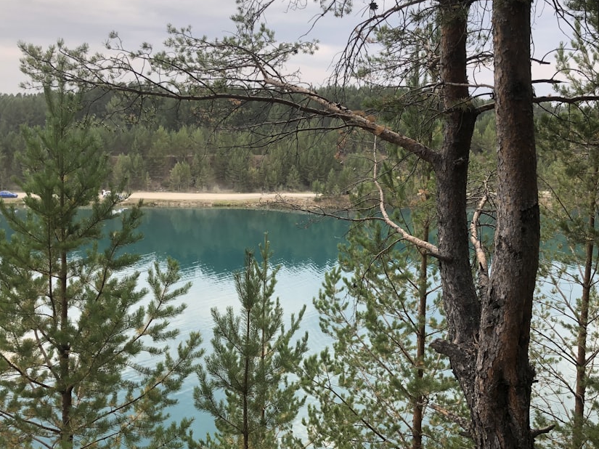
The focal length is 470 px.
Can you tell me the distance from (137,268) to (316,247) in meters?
11.7

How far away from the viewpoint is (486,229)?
9345mm

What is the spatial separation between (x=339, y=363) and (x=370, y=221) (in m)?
1.76

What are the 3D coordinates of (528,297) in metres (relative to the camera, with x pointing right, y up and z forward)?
(0.96, -0.31, 1.99)

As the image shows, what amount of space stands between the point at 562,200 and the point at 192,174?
49411 millimetres

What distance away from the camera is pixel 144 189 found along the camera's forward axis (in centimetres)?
5167

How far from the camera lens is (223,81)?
2.81 meters

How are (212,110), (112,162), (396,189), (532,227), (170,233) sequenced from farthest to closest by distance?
(112,162)
(170,233)
(396,189)
(212,110)
(532,227)

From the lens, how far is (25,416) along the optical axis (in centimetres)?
437

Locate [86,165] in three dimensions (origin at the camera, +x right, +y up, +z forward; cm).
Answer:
(-204, 57, 449)

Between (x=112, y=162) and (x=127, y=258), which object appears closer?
(x=127, y=258)

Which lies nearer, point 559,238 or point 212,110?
point 212,110

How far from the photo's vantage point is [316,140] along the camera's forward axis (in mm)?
3025

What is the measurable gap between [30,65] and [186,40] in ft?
3.28

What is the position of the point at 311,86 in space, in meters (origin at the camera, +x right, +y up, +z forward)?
(0.07, 0.84, 2.85)

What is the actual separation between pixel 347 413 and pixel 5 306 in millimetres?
3576

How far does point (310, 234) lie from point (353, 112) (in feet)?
101

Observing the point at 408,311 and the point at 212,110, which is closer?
the point at 212,110

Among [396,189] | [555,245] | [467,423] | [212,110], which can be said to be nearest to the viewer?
[467,423]

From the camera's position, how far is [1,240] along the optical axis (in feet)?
13.7

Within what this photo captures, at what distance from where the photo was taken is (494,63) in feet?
6.78

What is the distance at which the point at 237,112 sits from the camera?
3053 millimetres

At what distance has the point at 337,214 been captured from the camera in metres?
3.35
